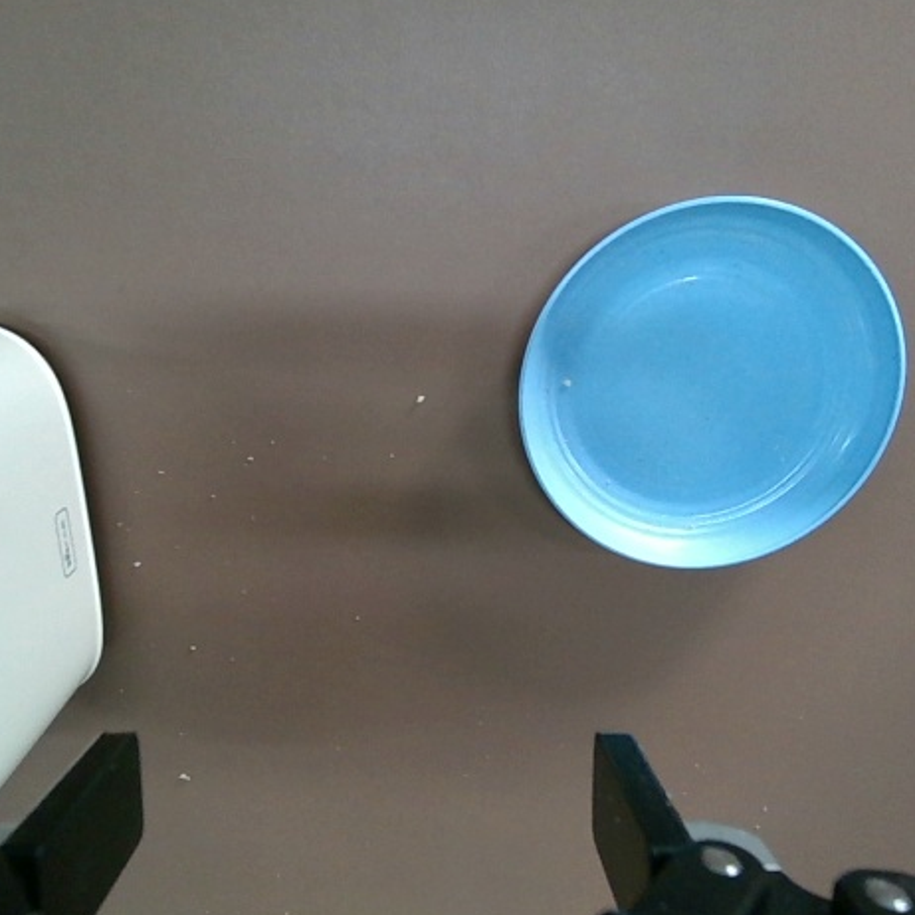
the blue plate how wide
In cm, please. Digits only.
19.7
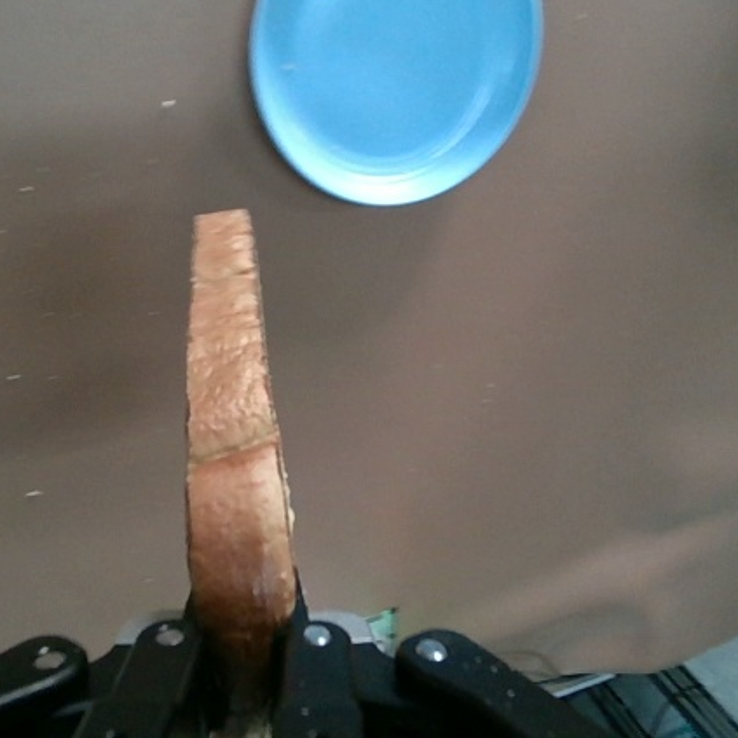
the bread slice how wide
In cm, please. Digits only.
1.6
